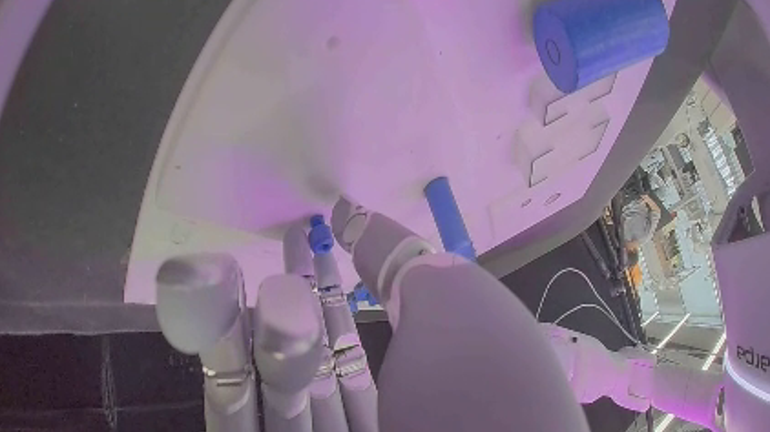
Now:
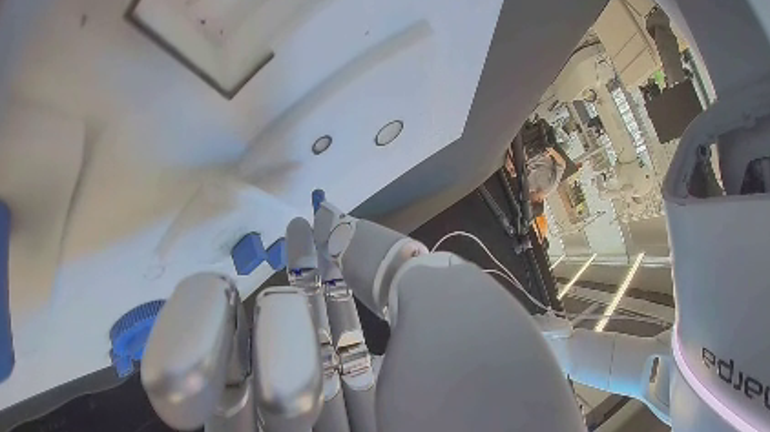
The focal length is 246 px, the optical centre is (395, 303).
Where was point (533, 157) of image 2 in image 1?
[628, 204]
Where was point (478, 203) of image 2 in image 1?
[580, 246]
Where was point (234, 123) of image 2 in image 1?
[504, 184]
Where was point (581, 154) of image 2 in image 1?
[676, 201]
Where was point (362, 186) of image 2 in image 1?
[521, 224]
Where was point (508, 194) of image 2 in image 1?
[606, 240]
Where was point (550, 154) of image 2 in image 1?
[645, 201]
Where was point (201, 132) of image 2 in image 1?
[493, 184]
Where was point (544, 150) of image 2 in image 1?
[639, 197]
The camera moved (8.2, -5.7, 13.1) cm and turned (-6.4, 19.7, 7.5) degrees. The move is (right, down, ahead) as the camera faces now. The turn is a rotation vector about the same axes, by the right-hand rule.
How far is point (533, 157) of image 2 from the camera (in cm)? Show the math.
Match in image 1: (628, 204)
Lens distortion: too large to triangulate
Depth ≈ 224.5 cm
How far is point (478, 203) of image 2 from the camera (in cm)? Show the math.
Match in image 1: (580, 246)
Lens distortion: too large to triangulate
Depth ≈ 66.5 cm
